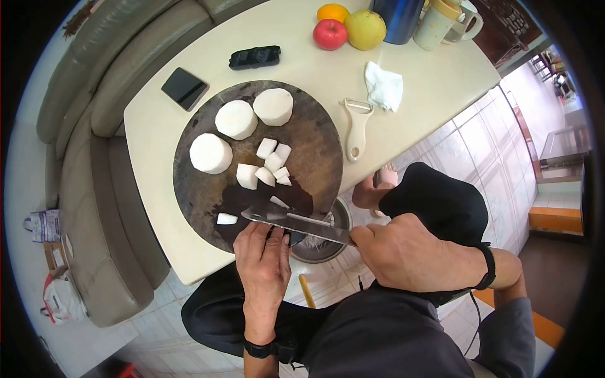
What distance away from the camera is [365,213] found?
2.630 ft

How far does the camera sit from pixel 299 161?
0.299 metres

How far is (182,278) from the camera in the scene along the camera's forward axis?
361mm

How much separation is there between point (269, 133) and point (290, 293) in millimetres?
747

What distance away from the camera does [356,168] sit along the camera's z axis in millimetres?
327

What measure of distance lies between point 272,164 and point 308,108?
0.384ft

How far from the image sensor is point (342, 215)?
74.0cm

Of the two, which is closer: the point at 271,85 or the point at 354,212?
the point at 271,85

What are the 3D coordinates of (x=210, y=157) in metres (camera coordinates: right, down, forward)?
(-0.141, -0.064, 0.272)

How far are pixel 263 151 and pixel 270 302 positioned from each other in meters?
0.226

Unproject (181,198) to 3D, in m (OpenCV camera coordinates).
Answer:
(-0.226, -0.002, 0.316)

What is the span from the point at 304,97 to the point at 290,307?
489mm

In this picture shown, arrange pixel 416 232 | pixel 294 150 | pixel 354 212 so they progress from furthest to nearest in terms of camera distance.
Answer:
pixel 354 212 > pixel 294 150 > pixel 416 232

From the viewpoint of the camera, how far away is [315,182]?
0.298 m

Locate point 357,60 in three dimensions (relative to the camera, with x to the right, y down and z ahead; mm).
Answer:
(121, -299, 326)

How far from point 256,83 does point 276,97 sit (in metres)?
0.090

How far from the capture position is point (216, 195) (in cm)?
31.0

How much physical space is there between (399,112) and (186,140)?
0.429 m

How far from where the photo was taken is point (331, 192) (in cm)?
29.4

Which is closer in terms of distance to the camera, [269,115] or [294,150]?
[269,115]

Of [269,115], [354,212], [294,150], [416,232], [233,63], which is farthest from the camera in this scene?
[354,212]

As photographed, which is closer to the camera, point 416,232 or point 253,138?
point 416,232

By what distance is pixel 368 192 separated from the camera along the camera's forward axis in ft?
1.863
